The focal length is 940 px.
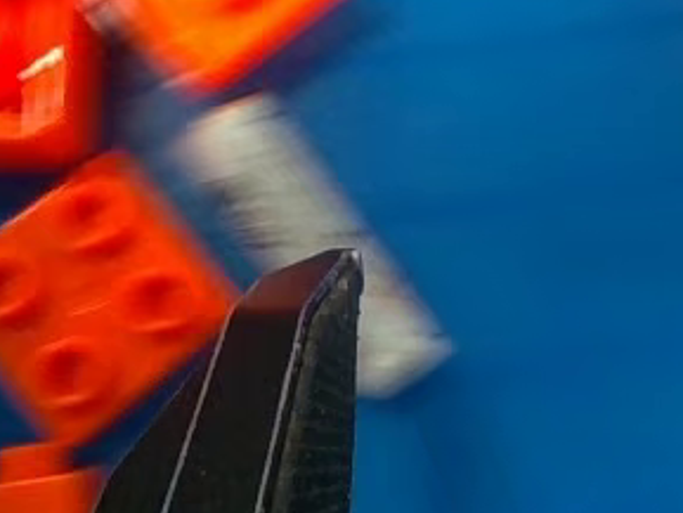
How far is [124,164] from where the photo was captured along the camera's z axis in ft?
0.45

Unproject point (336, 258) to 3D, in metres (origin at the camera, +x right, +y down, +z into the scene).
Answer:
(0.000, 0.000, 0.098)

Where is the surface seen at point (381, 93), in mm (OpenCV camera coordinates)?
(6, -25, 142)

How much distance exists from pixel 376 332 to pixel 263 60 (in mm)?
44

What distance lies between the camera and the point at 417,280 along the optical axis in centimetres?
13.7

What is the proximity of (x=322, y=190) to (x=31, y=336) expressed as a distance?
45 mm

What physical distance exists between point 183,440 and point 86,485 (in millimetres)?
52

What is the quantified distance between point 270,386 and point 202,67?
7.2cm

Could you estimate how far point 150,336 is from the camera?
128 millimetres

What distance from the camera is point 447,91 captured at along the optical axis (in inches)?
5.64

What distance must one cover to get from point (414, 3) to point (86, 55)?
0.165 feet

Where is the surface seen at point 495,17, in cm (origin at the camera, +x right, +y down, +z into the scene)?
(2.5, -3.8, 14.6)

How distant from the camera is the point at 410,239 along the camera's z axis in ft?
0.45

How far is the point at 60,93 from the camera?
128mm

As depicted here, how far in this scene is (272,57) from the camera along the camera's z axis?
0.14 metres

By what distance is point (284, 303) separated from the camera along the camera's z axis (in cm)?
8.4

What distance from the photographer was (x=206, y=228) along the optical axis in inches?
5.43
